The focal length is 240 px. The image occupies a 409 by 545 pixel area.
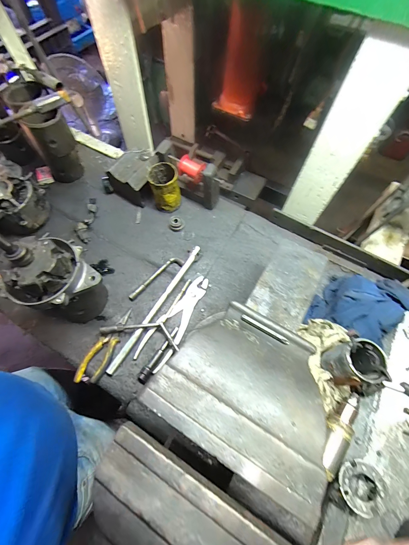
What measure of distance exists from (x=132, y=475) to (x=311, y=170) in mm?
708

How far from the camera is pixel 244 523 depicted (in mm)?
214

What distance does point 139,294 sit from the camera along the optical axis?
594mm

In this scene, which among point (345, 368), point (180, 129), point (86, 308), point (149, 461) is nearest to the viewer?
point (149, 461)

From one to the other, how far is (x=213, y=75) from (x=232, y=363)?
3.567 feet

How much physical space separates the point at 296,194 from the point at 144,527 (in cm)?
75.4

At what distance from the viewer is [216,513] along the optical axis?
21.7 cm

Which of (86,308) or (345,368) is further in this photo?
(86,308)

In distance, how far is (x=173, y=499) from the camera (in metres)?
0.22

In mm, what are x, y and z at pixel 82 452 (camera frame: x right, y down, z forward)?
(-245, 363, 485)

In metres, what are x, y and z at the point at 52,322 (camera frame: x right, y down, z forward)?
(-0.349, 0.115, 0.553)

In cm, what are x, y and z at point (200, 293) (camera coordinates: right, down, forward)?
(-1.1, 5.2, 59.1)

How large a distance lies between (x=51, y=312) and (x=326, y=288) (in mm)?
659

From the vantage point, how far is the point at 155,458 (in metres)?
0.23

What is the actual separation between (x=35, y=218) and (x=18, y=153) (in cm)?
28.9

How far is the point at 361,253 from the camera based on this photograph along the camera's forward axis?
1.980ft

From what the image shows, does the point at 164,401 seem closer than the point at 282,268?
Yes

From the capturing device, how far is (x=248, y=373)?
290 millimetres

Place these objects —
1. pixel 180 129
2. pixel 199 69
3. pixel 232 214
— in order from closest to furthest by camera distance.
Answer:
pixel 232 214 → pixel 199 69 → pixel 180 129

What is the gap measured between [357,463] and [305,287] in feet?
1.02

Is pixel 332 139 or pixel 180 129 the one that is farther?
pixel 180 129

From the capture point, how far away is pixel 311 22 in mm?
631

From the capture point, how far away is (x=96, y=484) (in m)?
0.23
